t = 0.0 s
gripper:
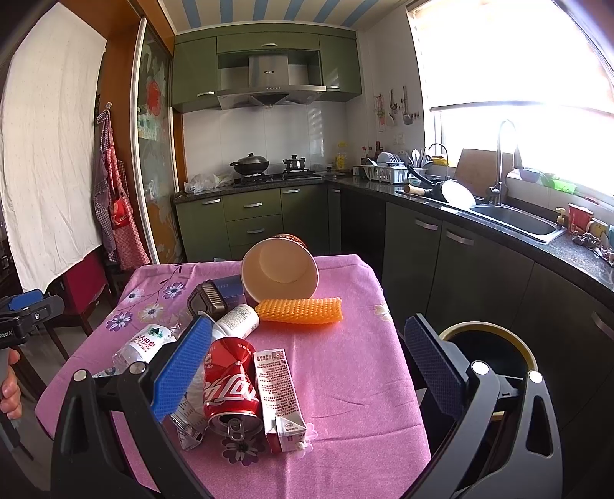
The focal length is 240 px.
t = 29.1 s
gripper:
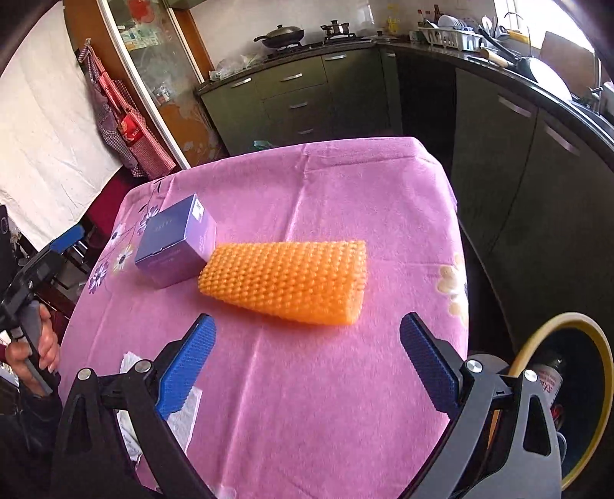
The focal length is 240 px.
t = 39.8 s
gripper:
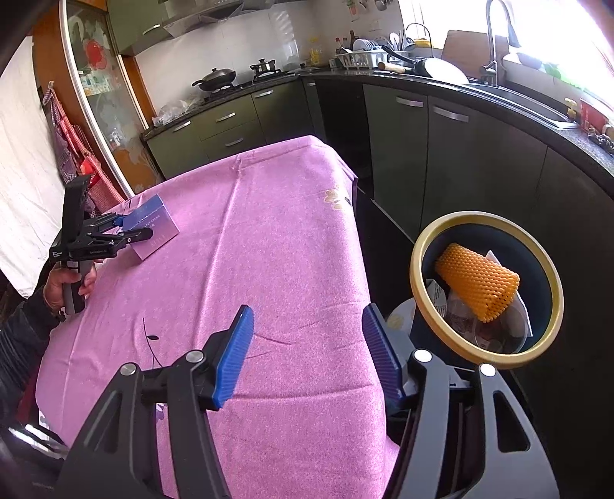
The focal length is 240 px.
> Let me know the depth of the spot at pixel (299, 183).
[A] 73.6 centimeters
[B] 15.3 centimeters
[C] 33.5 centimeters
C
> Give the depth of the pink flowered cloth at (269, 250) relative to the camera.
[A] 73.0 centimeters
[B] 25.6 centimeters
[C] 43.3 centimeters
B
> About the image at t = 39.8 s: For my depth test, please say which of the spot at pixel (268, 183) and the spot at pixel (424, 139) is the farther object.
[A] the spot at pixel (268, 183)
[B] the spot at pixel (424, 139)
B
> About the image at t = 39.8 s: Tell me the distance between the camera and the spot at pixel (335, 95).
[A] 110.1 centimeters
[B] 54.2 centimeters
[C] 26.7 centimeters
A
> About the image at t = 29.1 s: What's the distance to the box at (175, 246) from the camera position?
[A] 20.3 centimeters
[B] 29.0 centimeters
A
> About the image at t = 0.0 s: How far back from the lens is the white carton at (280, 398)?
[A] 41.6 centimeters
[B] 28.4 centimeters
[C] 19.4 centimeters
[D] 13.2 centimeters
C
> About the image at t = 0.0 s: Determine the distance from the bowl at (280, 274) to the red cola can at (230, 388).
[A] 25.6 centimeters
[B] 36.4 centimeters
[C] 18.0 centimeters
A
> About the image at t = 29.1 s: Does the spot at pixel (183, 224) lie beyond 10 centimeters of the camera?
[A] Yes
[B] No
A
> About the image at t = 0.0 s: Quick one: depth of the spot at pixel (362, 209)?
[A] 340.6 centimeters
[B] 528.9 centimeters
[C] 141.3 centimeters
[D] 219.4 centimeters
C
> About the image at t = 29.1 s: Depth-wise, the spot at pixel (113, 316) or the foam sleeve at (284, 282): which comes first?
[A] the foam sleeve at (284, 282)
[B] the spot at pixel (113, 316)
A
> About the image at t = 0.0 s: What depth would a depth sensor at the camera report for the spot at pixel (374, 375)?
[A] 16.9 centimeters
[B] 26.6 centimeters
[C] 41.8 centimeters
B
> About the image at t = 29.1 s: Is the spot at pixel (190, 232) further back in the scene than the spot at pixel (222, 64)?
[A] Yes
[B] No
B
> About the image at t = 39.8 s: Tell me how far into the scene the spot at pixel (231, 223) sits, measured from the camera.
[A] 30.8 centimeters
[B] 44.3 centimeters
A
